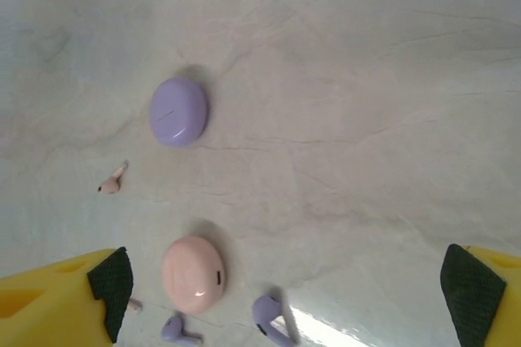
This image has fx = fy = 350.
which way should the gripper go, right or left, to give the purple case near (179, 111) more room? Right.
is the pink case near (194, 273) left of the gripper? (Y/N) Y.
